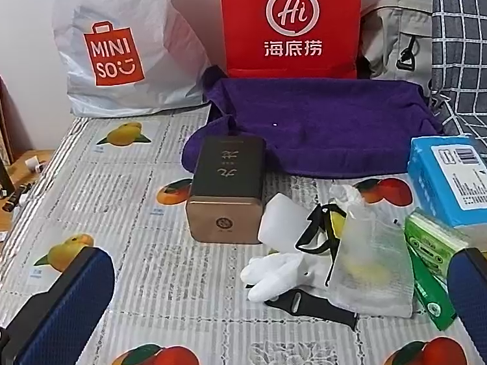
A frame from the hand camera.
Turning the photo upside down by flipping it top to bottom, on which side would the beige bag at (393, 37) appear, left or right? Right
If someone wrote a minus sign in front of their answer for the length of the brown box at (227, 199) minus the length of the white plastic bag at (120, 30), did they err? No
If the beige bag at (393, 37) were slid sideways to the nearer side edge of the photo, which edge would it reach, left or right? Right
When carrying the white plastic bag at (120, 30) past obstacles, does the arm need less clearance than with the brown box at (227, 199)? No
